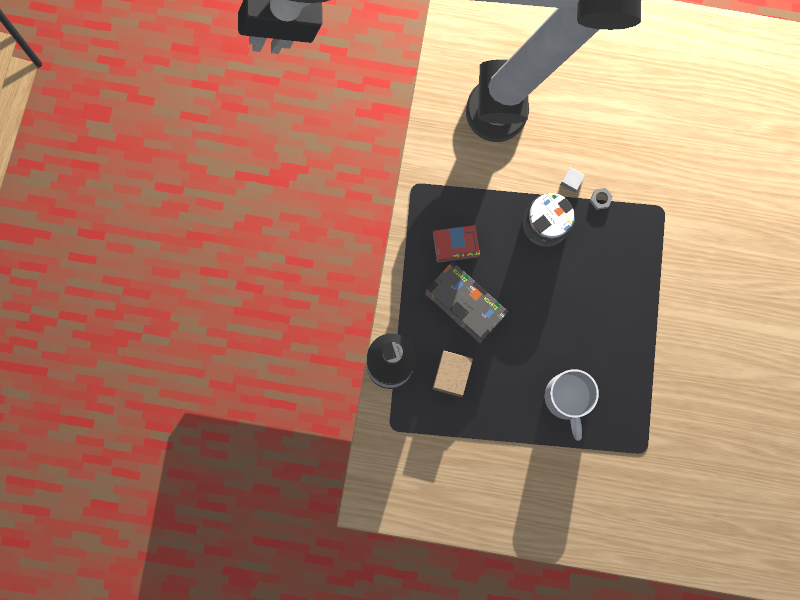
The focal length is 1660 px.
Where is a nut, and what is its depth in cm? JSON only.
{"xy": [596, 203], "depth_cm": 276.1}
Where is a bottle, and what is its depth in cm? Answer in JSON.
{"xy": [390, 360], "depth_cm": 244.1}
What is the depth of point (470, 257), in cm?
275.3
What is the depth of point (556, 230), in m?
2.677
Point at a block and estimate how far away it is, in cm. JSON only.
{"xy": [572, 180], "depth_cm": 275.5}
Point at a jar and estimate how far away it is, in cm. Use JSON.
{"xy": [548, 220], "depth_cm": 267.8}
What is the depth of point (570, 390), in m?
2.739
